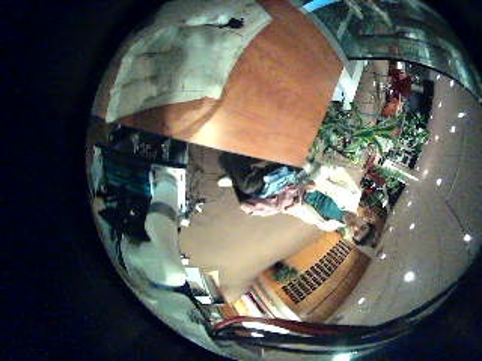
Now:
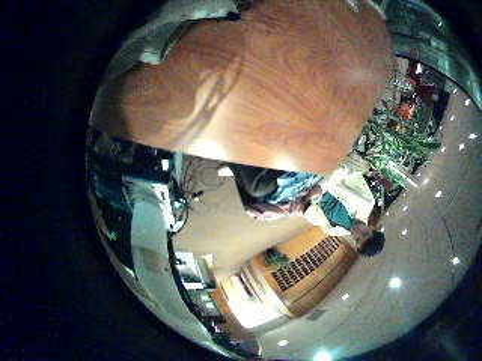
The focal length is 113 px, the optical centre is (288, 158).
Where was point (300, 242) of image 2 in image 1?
[309, 256]
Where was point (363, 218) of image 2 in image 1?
[353, 209]
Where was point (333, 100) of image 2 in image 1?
[280, 110]
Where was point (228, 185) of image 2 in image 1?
[227, 196]
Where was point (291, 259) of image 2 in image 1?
[301, 271]
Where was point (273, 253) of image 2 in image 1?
[282, 267]
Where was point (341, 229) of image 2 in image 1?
[334, 222]
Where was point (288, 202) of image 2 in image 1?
[275, 196]
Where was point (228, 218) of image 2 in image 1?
[230, 230]
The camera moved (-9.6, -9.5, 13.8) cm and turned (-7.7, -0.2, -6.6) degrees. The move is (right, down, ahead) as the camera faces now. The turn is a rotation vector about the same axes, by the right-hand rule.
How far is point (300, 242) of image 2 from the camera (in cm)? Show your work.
Match in image 1: (309, 256)
Lens distortion: too large to triangulate
Depth ≈ 397.6 cm
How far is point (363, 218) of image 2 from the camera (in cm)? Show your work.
Match in image 1: (353, 209)
Lens distortion: too large to triangulate
Depth ≈ 62.7 cm
